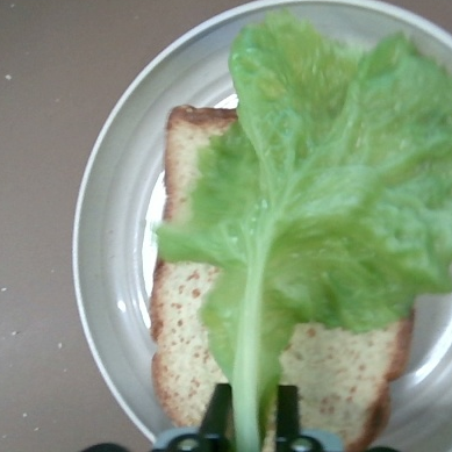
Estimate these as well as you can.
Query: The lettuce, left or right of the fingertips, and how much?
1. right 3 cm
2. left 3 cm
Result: 1.
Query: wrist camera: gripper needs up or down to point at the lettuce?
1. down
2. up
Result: 2.
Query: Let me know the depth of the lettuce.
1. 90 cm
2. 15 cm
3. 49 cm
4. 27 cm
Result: 2.
